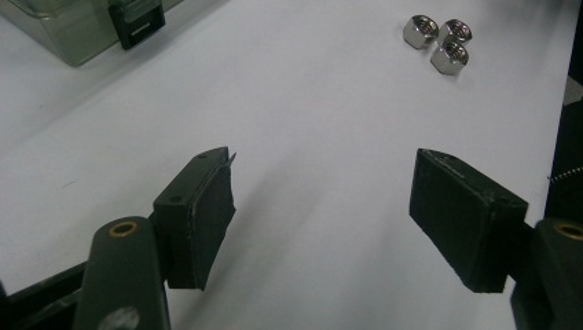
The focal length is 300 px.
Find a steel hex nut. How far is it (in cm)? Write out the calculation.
Location: (420, 30)
Endpoints: (408, 43), (432, 19)
Apparent size = sqrt((432 - 408)^2 + (43 - 19)^2) = 34 px
True size: about 2.3 cm
Depth = focal length * true size / apparent size = 300 * 2.3 / 34 = 20.3 cm
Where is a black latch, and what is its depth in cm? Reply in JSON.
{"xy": [136, 15], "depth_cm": 13.8}
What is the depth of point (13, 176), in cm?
11.8
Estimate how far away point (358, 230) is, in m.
0.14
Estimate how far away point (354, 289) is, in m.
0.13
